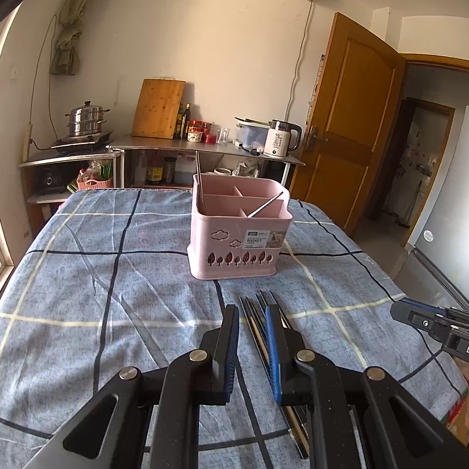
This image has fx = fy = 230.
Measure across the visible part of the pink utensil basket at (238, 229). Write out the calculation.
Physical span ≈ 17.3 cm
Edges: (235, 277), (244, 177)
Span in pixels = sqrt((244 - 235)^2 + (277 - 177)^2) = 100 px
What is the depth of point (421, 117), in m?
2.317
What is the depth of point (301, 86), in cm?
147.3
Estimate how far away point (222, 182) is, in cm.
37.2
